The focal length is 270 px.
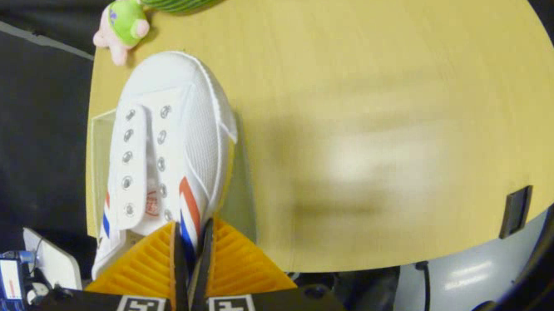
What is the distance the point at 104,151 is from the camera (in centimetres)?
37.0

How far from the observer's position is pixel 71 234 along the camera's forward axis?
0.897 metres

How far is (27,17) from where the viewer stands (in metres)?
0.480

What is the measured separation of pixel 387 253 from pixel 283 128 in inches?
11.12

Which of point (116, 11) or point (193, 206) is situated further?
point (116, 11)

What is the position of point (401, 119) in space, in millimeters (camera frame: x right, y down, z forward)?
(190, -50, 366)

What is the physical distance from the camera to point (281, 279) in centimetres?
9.7

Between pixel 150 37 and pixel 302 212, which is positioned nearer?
pixel 302 212

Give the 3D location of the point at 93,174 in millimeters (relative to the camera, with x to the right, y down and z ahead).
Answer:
(-281, 44, 350)

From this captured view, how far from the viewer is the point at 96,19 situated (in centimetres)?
64.5

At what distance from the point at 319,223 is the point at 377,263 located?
124 millimetres

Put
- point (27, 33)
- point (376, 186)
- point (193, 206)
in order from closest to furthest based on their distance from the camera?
point (193, 206) < point (376, 186) < point (27, 33)

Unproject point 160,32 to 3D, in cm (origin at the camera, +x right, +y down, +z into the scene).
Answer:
(-28.0, -35.8, 56.2)

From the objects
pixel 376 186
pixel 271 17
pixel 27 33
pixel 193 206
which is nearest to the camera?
pixel 193 206

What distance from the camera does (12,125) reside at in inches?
23.61

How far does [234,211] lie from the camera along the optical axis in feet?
1.213

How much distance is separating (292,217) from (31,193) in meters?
1.008

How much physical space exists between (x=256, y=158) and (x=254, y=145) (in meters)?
0.025

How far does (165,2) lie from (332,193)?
1.741ft

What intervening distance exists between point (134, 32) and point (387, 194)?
646mm

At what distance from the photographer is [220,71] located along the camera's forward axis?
48.2cm

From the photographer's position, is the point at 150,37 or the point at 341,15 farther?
the point at 150,37

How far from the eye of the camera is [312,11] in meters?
0.426
